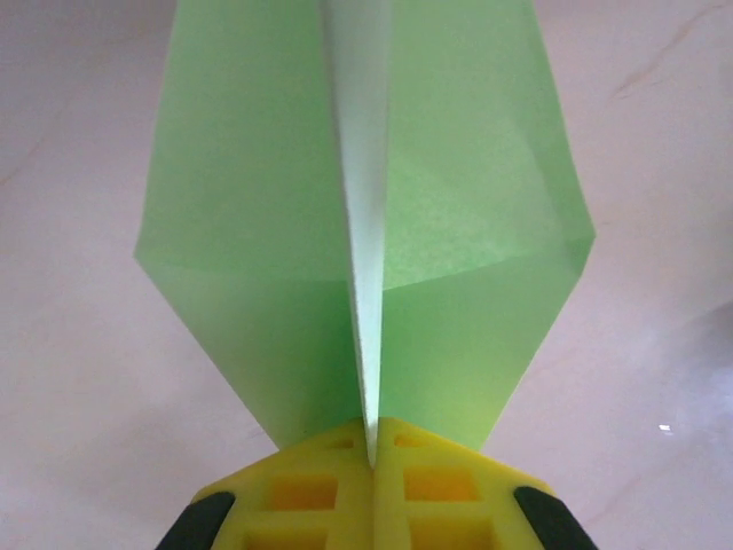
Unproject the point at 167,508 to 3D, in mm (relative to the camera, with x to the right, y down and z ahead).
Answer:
(-59, 69, 131)

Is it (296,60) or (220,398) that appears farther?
(220,398)

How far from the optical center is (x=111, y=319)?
0.116m

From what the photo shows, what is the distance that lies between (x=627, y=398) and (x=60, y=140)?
0.605ft

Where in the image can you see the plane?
(458, 287)

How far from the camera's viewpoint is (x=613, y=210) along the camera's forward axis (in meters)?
0.136

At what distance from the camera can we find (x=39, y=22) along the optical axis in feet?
0.323

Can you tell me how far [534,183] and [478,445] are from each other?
0.084 meters

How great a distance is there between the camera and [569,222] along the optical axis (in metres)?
0.135

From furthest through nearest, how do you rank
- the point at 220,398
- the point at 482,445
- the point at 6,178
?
the point at 482,445, the point at 220,398, the point at 6,178

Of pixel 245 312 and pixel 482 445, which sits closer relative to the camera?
pixel 245 312

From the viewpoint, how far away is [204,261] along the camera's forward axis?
111 mm

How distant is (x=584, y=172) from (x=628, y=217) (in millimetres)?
21

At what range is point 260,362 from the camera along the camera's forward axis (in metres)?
0.119

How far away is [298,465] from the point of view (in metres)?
0.072

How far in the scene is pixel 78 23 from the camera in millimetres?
100

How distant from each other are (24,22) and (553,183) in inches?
5.39

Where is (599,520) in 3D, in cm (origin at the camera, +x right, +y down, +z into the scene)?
(8.6, 9.1, 16.4)
